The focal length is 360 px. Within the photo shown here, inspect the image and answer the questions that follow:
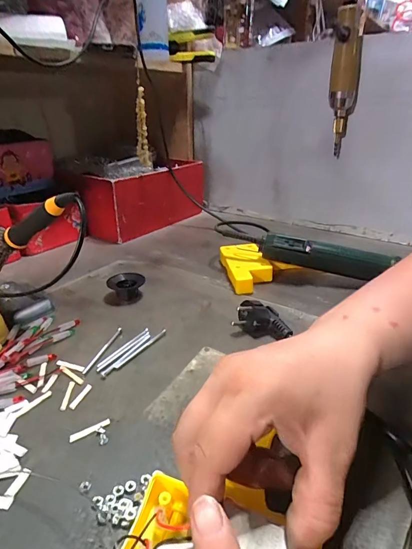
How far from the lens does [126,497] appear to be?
22.8 centimetres

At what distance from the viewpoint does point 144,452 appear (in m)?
0.257

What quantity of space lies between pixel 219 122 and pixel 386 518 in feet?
2.479

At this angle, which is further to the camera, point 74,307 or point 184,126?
point 184,126

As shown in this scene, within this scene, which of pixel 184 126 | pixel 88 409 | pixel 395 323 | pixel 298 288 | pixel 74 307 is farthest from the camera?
pixel 184 126

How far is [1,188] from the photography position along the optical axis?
2.053 ft

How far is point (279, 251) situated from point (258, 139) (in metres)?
0.365

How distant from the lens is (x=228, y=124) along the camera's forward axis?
30.98 inches

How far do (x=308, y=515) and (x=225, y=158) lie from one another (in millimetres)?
758

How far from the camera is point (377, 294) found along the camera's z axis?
0.784 ft

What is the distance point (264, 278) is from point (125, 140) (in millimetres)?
566

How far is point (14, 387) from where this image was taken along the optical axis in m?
0.316

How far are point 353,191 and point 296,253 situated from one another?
1.137ft

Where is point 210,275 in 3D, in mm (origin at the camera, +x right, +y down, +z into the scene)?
(7, 2, 539)

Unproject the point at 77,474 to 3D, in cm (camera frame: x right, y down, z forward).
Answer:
(-8.7, 13.5, 24.3)

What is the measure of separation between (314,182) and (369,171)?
107 millimetres

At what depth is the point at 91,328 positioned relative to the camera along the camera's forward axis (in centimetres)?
40.4

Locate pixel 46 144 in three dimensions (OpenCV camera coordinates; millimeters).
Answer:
(-304, -248, 687)

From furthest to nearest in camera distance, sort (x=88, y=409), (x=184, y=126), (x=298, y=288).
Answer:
(x=184, y=126) > (x=298, y=288) > (x=88, y=409)

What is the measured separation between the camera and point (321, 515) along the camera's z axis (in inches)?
6.42

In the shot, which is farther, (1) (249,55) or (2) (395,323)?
(1) (249,55)

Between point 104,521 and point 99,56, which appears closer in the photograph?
point 104,521

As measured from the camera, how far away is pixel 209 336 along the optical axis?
0.392 meters
